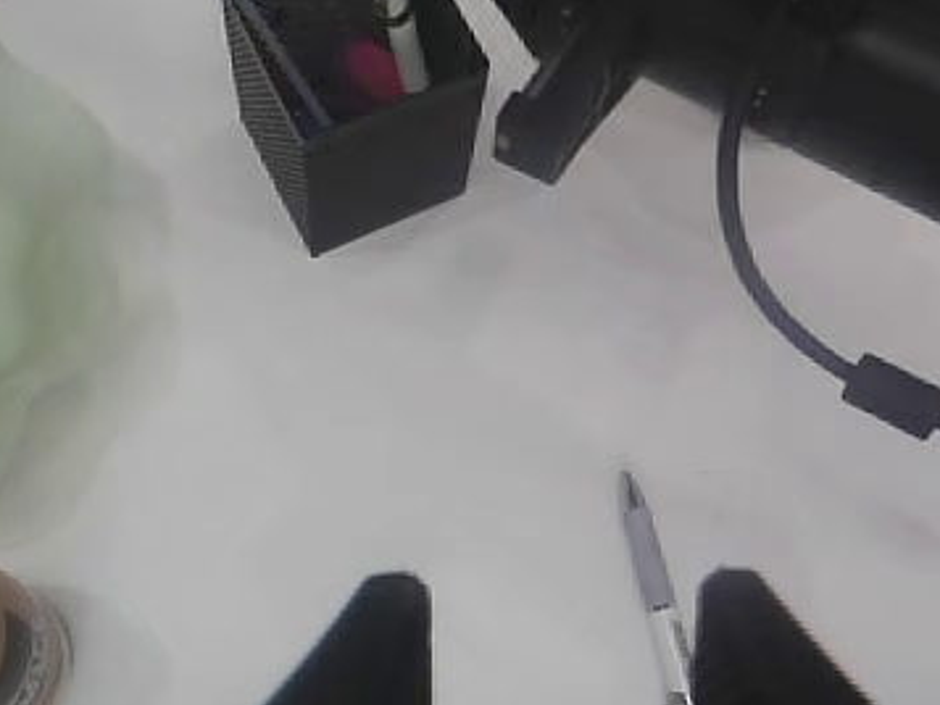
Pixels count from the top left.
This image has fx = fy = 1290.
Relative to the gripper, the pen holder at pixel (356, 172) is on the left.
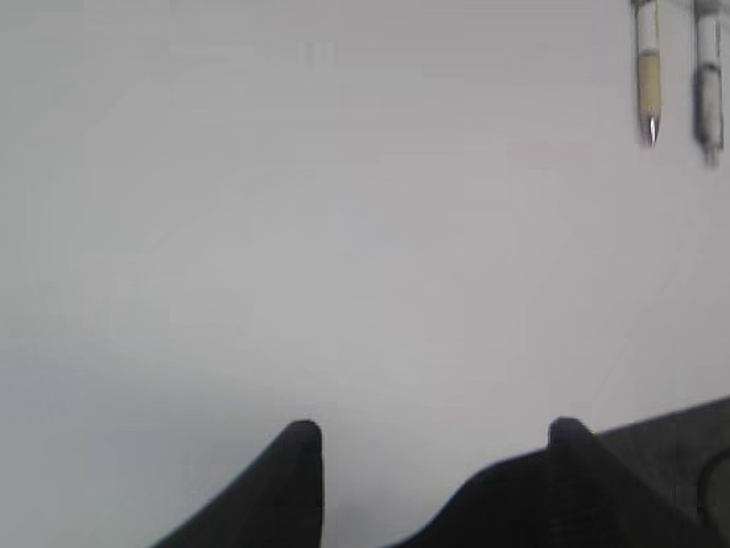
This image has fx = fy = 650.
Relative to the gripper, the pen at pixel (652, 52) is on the right.
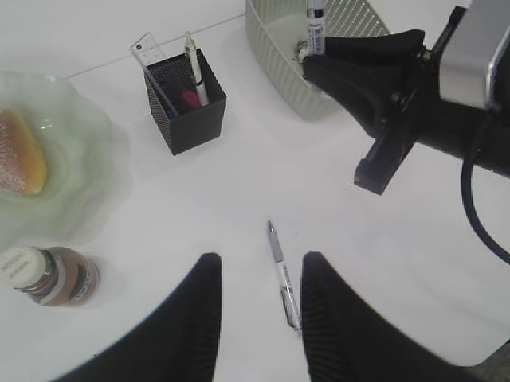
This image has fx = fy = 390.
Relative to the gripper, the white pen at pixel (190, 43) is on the left.
